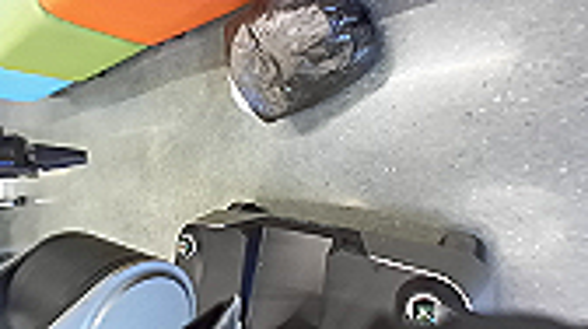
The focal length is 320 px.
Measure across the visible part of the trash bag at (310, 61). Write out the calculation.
Actual span ~ 33.9 cm
Edge pixels: (232, 61), (376, 61)
Span in the image = 376 - 232 = 144 px
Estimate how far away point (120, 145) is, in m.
1.48
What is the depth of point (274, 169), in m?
0.96
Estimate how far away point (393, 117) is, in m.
0.76
